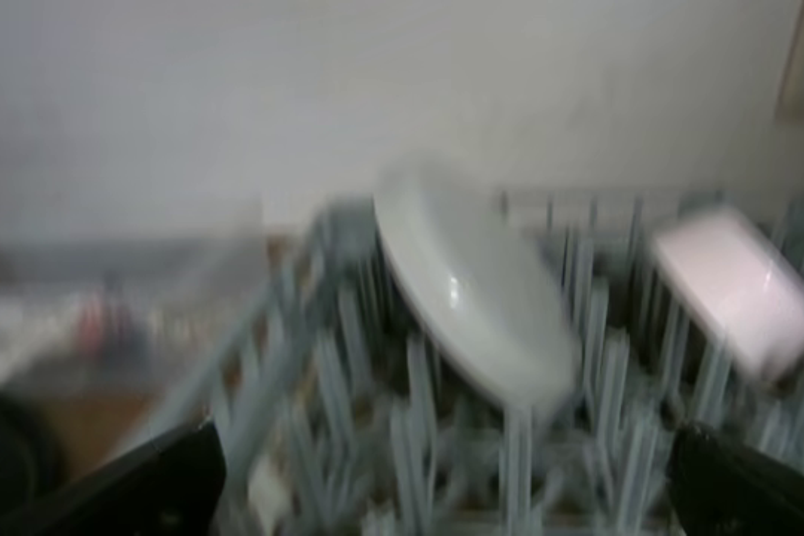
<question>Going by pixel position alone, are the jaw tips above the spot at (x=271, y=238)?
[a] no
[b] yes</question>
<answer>a</answer>
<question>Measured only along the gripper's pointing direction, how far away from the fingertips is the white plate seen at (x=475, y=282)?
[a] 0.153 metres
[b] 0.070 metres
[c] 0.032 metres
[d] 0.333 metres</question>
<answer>a</answer>
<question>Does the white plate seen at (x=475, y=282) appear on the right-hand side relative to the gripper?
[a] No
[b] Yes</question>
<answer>b</answer>
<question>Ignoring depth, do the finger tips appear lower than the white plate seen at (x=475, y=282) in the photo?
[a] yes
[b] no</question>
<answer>a</answer>
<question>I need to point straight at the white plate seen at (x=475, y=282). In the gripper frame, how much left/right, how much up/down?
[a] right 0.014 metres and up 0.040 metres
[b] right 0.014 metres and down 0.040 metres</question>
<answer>b</answer>
